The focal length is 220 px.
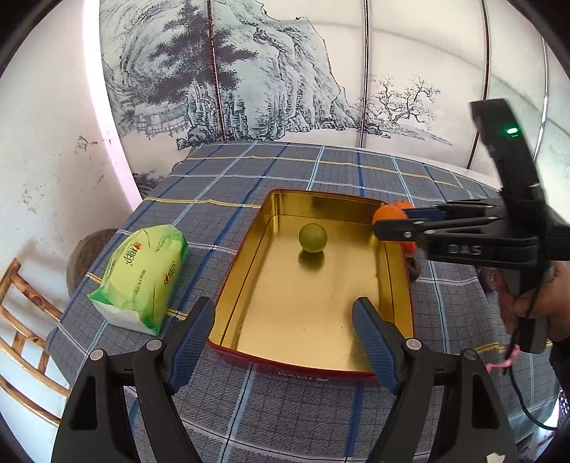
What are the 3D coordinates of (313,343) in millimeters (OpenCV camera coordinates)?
(30, 100, 198)

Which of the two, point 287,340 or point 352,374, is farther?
point 287,340

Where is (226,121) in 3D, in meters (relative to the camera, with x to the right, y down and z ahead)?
(-0.200, -0.418, 0.664)

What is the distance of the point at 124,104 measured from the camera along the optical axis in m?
0.561

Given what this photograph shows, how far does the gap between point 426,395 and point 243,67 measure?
0.789m

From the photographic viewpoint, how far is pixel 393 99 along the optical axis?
0.559 metres

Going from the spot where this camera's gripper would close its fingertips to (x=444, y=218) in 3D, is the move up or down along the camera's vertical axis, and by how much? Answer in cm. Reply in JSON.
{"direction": "up", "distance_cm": 5.7}

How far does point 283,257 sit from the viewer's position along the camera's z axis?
282 mm

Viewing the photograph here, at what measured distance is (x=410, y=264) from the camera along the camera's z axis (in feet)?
0.768

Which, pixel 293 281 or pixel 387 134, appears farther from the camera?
pixel 387 134

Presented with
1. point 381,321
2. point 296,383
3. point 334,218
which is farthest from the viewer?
point 334,218

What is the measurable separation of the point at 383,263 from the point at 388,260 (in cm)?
1.0

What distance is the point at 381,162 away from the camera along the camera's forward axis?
51.0 cm

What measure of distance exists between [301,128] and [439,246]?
2.272 ft

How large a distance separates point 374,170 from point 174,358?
20.78 inches

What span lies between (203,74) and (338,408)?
0.855 m

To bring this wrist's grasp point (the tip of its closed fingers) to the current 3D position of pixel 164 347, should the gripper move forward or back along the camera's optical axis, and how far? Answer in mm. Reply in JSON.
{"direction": "back", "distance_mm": 62}

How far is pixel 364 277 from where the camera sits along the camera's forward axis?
0.253 meters

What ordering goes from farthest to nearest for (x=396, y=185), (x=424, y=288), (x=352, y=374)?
(x=396, y=185) → (x=424, y=288) → (x=352, y=374)

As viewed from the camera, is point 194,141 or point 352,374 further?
point 194,141

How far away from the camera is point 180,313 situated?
22.2cm

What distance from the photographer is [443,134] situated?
579mm

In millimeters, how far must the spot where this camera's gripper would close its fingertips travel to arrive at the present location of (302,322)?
100

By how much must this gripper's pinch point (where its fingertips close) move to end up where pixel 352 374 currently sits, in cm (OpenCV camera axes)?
(5.0, 6.1, 0.2)

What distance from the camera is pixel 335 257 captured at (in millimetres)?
278

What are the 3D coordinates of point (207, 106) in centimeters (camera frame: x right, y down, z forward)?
(-26.1, -46.6, 61.7)

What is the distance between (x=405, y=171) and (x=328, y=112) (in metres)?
0.339
